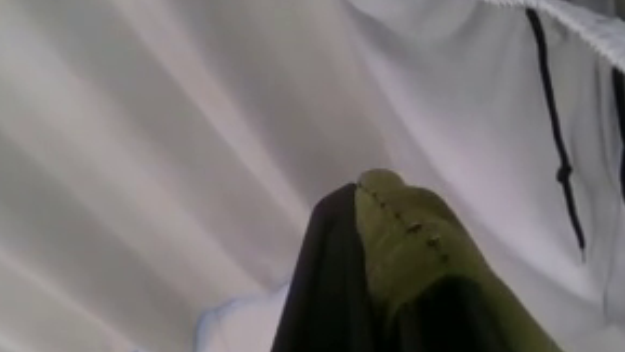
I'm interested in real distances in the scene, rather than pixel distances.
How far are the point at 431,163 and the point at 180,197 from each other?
77.6cm

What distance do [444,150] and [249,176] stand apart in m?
0.780

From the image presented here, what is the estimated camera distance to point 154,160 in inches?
44.74

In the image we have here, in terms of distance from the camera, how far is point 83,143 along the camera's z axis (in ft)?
3.501

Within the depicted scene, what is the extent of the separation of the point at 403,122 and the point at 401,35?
0.084 meters

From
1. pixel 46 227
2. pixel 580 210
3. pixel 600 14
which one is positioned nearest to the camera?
pixel 600 14

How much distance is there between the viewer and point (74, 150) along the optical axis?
107.4cm

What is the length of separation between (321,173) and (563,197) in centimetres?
83.5

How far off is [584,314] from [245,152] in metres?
0.737

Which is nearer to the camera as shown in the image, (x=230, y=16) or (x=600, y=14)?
(x=600, y=14)

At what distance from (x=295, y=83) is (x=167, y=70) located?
8.17 inches

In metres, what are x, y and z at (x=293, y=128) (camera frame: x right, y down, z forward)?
(-0.033, -0.077, 1.184)

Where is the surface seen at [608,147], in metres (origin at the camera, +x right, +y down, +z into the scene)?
(0.166, -0.015, 0.398)

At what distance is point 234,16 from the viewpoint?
3.299ft

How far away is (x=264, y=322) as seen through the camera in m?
1.429

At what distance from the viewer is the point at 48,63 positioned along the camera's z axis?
3.120 ft

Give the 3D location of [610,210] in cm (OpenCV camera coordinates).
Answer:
(18.7, 2.2, 44.2)

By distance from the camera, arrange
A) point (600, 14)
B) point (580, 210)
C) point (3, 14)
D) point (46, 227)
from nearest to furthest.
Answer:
point (600, 14)
point (580, 210)
point (3, 14)
point (46, 227)

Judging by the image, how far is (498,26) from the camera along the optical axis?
38.0cm

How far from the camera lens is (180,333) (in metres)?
1.423

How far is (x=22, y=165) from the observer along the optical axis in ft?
3.472

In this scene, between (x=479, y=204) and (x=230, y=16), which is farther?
(x=230, y=16)
